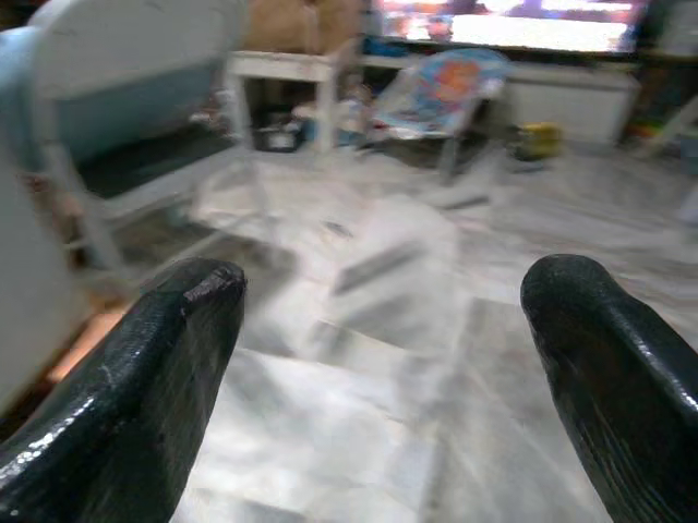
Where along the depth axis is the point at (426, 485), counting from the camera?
Around 81 cm.
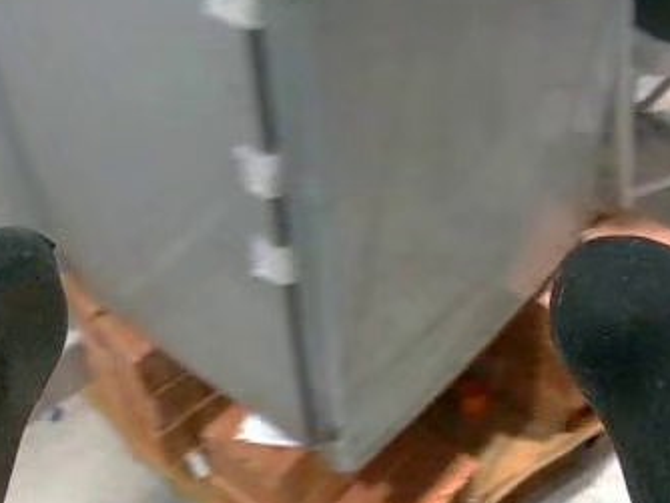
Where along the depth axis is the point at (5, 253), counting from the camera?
Around 8 cm.
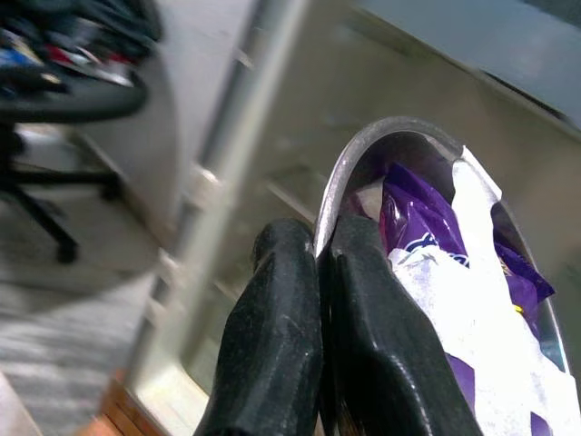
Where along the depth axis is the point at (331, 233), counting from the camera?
Around 9 cm.
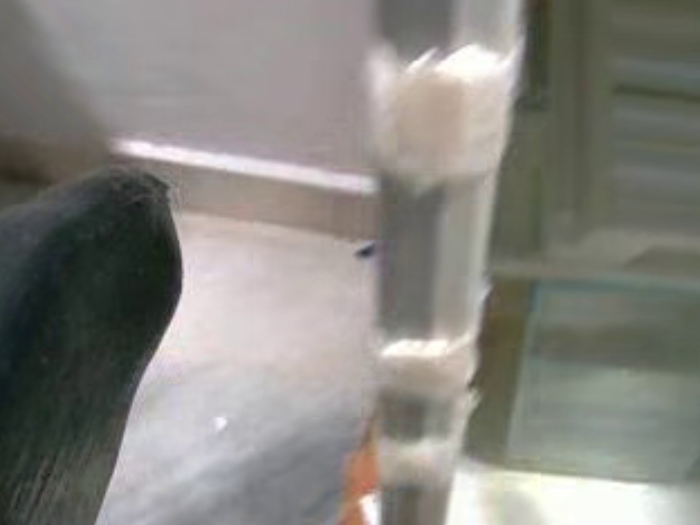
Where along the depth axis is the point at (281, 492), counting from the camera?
Around 83 cm.
